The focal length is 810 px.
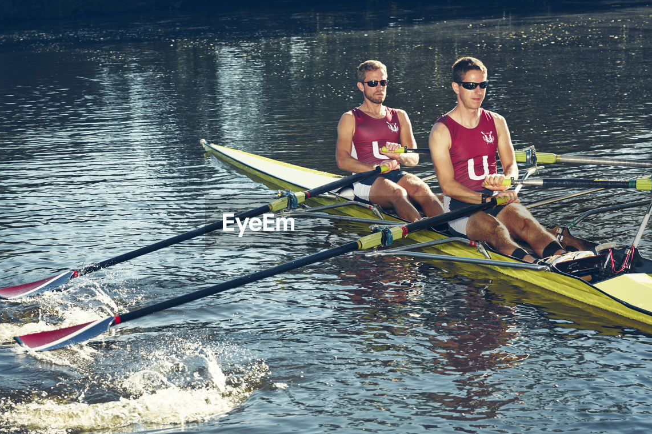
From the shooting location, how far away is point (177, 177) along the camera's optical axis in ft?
46.3

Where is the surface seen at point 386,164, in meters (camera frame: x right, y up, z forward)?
(0.74, 0.64, 9.86)

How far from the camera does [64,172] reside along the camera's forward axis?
14668 millimetres

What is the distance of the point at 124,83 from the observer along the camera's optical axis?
2696 centimetres

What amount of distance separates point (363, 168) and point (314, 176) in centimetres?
227

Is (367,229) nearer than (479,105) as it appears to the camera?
No

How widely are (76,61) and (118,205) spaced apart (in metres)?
23.3

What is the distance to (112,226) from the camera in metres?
11.2

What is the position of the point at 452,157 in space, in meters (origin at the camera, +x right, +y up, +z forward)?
(1.32, 0.63, 8.52)

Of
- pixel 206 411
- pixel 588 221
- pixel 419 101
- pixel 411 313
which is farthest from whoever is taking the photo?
pixel 419 101

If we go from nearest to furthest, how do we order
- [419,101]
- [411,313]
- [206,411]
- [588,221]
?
[206,411], [411,313], [588,221], [419,101]

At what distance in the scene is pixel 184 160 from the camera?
50.9 feet

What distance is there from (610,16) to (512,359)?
37647mm

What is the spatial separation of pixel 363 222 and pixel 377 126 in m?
1.27

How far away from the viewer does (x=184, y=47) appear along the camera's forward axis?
37.4 meters

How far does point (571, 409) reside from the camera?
19.5ft

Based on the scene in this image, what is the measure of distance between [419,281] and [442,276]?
0.96ft

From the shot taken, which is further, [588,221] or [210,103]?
[210,103]

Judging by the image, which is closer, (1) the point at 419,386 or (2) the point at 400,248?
(1) the point at 419,386

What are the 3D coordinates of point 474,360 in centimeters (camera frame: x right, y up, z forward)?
(124, -119, 676)

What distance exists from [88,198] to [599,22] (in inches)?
1234

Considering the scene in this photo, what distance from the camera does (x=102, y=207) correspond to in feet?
40.2

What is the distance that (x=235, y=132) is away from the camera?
18.0 metres
